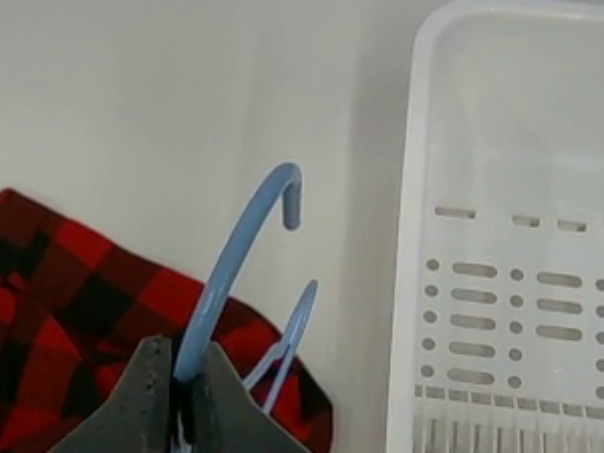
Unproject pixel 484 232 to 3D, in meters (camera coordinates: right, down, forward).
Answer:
(0.125, 0.005, 0.573)

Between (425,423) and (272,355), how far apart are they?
4.25 inches

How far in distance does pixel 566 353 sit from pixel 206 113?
1.008ft

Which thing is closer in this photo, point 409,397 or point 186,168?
point 409,397

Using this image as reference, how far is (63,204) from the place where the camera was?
1.866 ft

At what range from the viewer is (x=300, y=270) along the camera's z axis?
1.880 ft

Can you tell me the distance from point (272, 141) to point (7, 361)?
0.254 m

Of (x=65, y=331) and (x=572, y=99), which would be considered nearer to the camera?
(x=65, y=331)

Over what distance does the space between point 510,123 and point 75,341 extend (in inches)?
12.92

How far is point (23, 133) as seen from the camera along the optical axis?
58.3cm

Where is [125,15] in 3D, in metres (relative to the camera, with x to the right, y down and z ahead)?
(-0.142, -0.170, 0.628)

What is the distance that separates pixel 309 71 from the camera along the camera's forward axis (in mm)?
629

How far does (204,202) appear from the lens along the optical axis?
1.910 ft

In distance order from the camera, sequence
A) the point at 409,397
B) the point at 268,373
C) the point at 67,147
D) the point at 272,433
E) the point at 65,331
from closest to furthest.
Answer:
the point at 272,433 < the point at 409,397 < the point at 65,331 < the point at 268,373 < the point at 67,147

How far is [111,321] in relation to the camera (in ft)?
1.779

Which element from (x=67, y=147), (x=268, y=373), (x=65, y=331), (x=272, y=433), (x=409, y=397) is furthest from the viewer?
(x=67, y=147)

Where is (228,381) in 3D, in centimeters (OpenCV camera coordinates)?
(-1.1, 2.4, 11.9)

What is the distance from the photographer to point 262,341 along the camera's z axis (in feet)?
1.781

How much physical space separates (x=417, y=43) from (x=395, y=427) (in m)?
0.208

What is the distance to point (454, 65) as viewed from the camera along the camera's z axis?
0.496m

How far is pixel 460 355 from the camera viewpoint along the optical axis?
0.542 m

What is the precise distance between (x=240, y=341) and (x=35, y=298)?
149 millimetres

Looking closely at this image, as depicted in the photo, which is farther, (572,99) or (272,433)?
(572,99)
